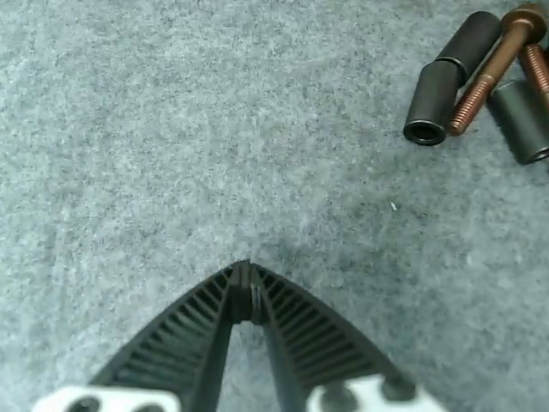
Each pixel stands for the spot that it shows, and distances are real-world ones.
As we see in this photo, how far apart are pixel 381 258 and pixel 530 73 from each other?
11.7cm

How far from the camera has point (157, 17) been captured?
0.21m

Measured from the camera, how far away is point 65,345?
0.15 m

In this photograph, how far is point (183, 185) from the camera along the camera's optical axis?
0.18 metres

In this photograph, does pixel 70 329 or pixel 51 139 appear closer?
pixel 70 329

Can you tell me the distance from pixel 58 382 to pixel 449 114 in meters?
0.19

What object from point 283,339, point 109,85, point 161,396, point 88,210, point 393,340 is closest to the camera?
point 161,396

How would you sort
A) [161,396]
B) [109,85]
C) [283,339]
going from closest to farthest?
[161,396], [283,339], [109,85]

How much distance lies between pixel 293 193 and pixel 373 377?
0.336 feet

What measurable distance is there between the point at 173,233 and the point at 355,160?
0.09m

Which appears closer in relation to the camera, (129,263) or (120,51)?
(129,263)

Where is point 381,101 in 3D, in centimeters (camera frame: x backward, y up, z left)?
(-18.8, 5.0, -5.2)

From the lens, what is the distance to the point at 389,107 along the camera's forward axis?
186mm

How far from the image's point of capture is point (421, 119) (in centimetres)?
16.6

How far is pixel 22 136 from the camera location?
18.8cm

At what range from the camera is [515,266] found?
0.16 metres

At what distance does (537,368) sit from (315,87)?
0.497ft

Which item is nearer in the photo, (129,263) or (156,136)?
(129,263)

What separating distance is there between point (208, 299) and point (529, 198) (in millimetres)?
146

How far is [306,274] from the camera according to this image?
16.2 cm

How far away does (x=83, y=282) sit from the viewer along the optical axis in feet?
0.54

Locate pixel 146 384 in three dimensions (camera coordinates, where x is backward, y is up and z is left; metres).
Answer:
(-0.077, -0.035, 0.025)

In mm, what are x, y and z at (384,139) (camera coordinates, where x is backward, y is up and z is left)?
(-181, 31, -52)
